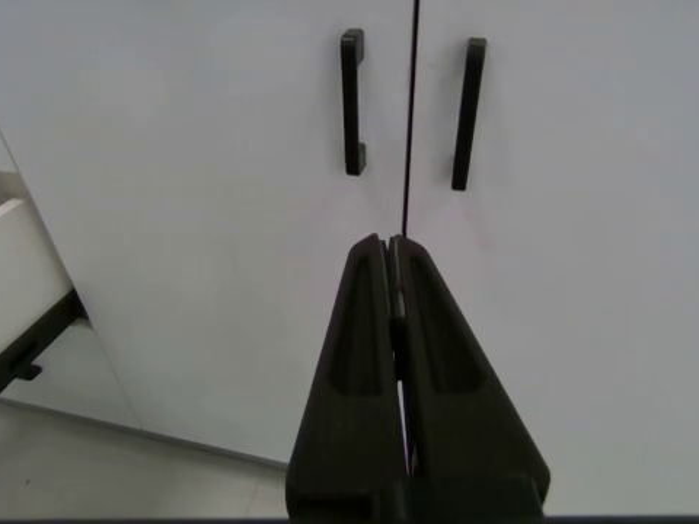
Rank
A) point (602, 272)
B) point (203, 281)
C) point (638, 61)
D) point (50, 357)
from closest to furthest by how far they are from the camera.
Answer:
point (638, 61) < point (602, 272) < point (203, 281) < point (50, 357)

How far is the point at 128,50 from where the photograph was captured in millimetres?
364

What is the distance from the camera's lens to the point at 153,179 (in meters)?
0.435

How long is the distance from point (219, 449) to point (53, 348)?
0.922ft

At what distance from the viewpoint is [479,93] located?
0.321m

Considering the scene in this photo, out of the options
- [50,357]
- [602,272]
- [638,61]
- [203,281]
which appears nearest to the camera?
[638,61]

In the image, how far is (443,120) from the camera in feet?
1.107

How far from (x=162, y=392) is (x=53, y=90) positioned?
1.349ft

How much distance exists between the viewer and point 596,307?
40.0 cm

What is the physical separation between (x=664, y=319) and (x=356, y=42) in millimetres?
332

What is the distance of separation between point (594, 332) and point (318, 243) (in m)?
0.258

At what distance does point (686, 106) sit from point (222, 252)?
39.0 cm

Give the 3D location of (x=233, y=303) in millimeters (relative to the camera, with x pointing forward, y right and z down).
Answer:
(507, -125, 45)

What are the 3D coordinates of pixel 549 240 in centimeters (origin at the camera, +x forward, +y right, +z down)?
(37.3, 15.7, -1.6)

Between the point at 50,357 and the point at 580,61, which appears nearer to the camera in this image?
the point at 580,61

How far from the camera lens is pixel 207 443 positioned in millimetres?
712

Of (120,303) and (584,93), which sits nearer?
(584,93)

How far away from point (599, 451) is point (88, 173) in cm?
59.5

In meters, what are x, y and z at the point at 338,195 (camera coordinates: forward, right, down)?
(0.396, -0.010, -0.054)

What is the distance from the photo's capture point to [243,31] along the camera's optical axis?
0.334 meters

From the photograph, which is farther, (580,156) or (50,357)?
(50,357)

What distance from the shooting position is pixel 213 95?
1.212ft

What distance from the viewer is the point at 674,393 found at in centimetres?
43.4
